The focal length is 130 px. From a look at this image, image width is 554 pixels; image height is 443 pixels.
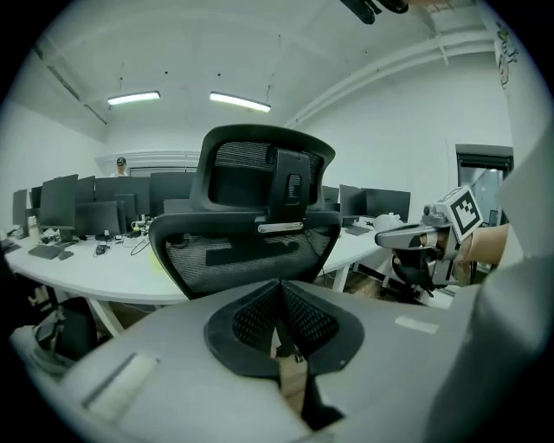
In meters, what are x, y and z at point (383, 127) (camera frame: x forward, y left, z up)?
(1.243, -1.399, 1.228)

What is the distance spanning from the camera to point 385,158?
1.325 metres

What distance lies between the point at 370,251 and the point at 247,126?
90.0 centimetres

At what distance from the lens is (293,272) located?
0.406m

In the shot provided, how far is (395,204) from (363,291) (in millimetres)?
1130

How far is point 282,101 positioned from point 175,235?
3.215 metres

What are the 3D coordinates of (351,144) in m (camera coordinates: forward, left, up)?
(1.746, -1.153, 1.196)

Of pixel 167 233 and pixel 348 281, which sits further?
pixel 348 281

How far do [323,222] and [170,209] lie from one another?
90.4cm

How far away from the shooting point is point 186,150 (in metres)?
2.423

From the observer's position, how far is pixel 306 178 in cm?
22.1

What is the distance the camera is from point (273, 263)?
0.345 meters

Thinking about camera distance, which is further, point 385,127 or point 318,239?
point 385,127

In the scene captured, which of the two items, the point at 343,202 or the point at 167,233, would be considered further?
the point at 343,202

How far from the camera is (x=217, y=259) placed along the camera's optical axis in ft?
0.891

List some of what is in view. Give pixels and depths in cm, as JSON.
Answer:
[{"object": "chair", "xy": [250, 246], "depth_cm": 28.7}]

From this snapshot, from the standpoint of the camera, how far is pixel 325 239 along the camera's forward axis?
395 millimetres

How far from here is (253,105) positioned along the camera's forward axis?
73.70 inches
